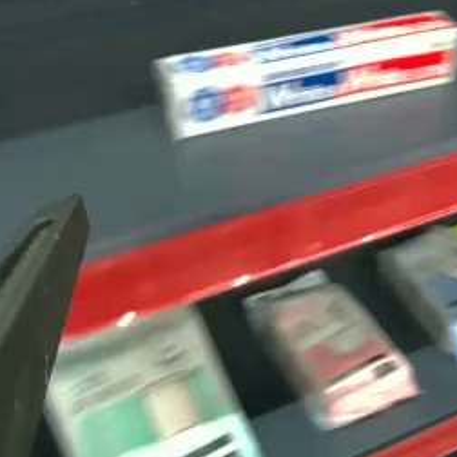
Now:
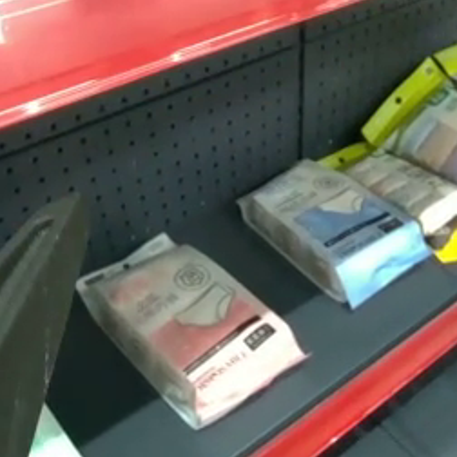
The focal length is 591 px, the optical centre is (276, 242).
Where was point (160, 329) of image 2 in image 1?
[310, 348]
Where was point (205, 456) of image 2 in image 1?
[331, 450]
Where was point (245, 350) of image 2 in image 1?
[371, 379]
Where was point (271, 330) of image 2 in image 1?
[393, 367]
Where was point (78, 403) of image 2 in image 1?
[242, 391]
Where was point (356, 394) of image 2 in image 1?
[452, 430]
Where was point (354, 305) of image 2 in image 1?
out of view
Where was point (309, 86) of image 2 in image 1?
hidden
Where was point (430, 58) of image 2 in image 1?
out of view
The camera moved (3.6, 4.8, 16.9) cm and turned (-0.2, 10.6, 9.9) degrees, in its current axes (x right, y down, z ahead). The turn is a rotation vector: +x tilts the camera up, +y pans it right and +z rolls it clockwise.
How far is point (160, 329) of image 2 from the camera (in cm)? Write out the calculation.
In image 1: (310, 348)
Lens distortion: small
With the camera's turn undone = (310, 348) rotated by (0.2, -10.6, -9.9) degrees = (218, 348)
Parallax in x = 218 − 160 = 58 px
Pixels from centre = 218 − 276 = -58 px
Depth = (focal length × move right − pixels from centre × move ahead) ÷ parallax = (591 × 3.6 − (-58) × 16.9) ÷ 58 = (2127.6 − (-980.2)) ÷ 58 = 3107.8 ÷ 58 = 53.6 cm
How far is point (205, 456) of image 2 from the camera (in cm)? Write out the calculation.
In image 1: (331, 450)
Lens distortion: small
With the camera's turn undone = (331, 450) rotated by (0.2, -10.6, -9.9) degrees = (257, 443)
Parallax in x = 257 − 205 = 52 px
Pixels from centre = 257 − 276 = -19 px
Depth = (focal length × move right − pixels from centre × move ahead) ÷ parallax = (591 × 3.6 − (-19) × 16.9) ÷ 52 = (2127.6 − (-321.1)) ÷ 52 = 2448.7 ÷ 52 = 47.1 cm
